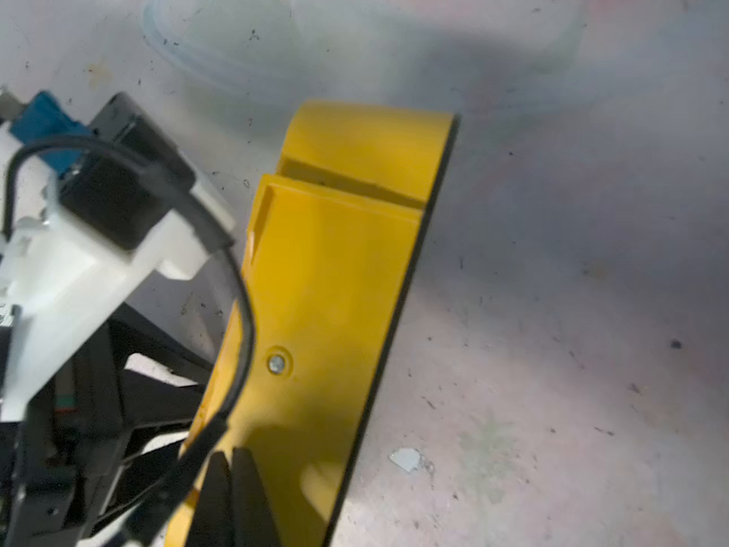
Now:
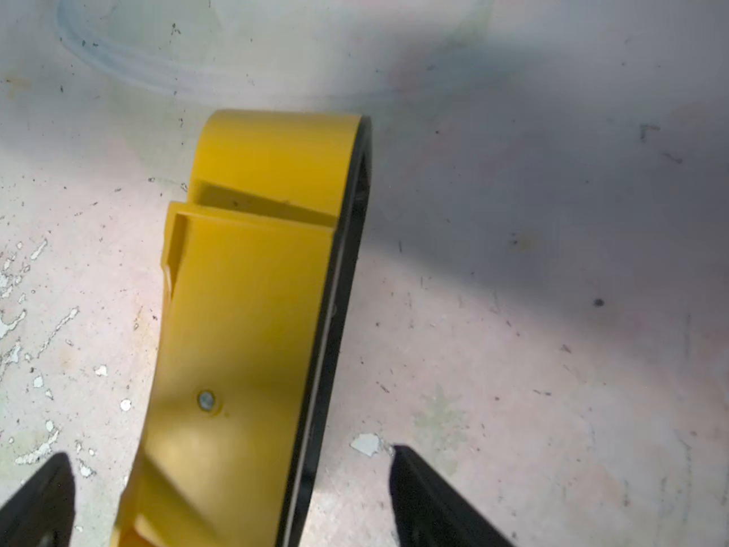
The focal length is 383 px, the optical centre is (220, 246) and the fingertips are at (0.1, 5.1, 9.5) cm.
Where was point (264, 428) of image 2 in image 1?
[333, 396]
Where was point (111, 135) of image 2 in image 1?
[180, 128]
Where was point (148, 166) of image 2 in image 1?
[213, 160]
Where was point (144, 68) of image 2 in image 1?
[220, 69]
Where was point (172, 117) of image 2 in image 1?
[242, 116]
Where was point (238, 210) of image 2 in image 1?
[327, 187]
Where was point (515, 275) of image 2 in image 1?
[584, 305]
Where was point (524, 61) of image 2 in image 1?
[612, 91]
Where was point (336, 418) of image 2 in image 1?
[376, 427]
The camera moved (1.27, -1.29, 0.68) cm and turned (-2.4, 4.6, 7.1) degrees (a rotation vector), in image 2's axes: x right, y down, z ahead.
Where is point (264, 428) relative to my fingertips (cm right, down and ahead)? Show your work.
Match in image 1: (333, 396)
Lens distortion: small
Corrected for the turn = (333, 396) rotated by (2.4, -4.6, -7.1) degrees = (315, 362)
Disparity in y = 362 − 428 = -66 px
Pixels from centre = 362 − 246 = 116 px
Depth = (focal length × move down − pixels from centre × move ahead) ÷ disparity = (383 × (-1.29) − 116 × 0.68) ÷ (-66) = (-494.07 − 78.88) ÷ (-66) = -572.95 ÷ (-66) = 8.7 cm
Right of the camera ≈ 1.0 cm
Down from the camera ≈ 3.9 cm
Offset = (right, down, depth) − fingertips = (1.0, 3.9, 8.7) − (0.1, 5.1, 9.5) = (0.9, -1.2, -0.8) cm
If I closed now, would that point be between the fingertips? maybe
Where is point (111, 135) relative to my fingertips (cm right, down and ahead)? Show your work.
Match in image 1: (180, 128)
Lens distortion: small, but non-square pixels can throw off triangulation
Estimated depth ≈ 23.1 cm
Right of the camera ≈ -6.6 cm
Down from the camera ≈ -6.3 cm
Offset = (right, down, depth) − fingertips = (-6.6, -6.3, 23.1) − (0.1, 5.1, 9.5) = (-6.7, -11.4, 13.6) cm
If I closed now, would that point be between the fingertips? no
